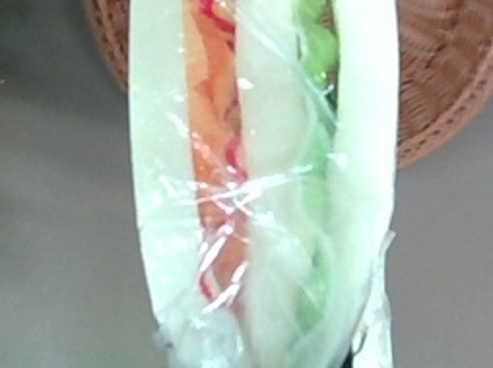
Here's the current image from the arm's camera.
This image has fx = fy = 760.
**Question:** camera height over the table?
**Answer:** 533mm.

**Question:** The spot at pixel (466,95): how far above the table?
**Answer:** 52mm.

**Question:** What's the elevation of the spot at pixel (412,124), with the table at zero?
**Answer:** 41mm.

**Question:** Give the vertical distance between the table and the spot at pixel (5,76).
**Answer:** 0mm.

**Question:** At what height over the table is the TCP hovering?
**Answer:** 398mm.

